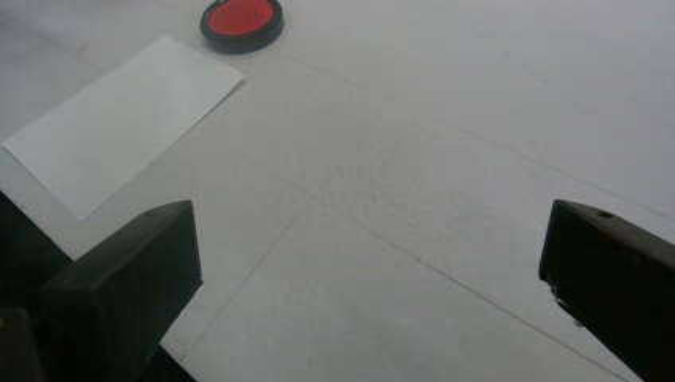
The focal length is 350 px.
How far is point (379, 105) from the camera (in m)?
0.238
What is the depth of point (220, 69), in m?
0.271
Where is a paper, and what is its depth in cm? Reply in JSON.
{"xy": [94, 140], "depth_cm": 24.3}
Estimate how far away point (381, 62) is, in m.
0.261
